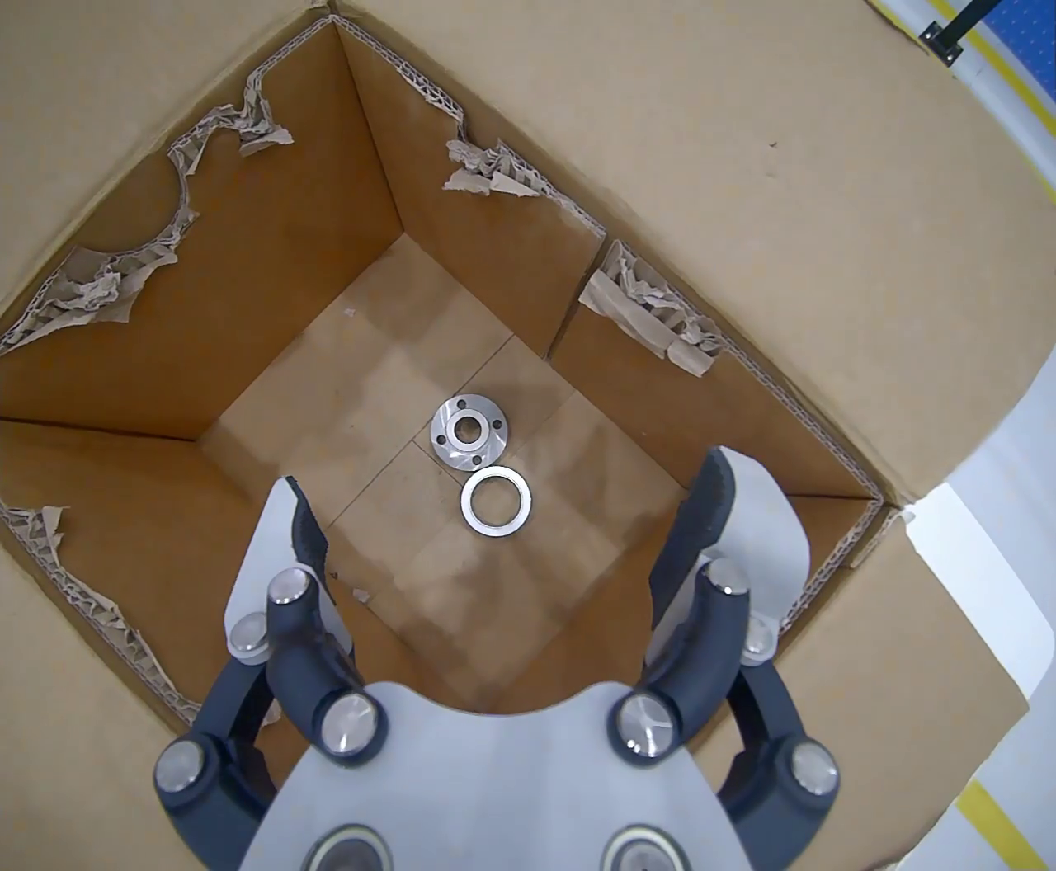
Need to know the nearer one: the brown corrugated cardboard box or the flanged metal disc @ x=467, y=434.
Answer: The brown corrugated cardboard box.
Let's figure out how wide the flanged metal disc @ x=467, y=434 is.
Answer: About 5.7 cm.
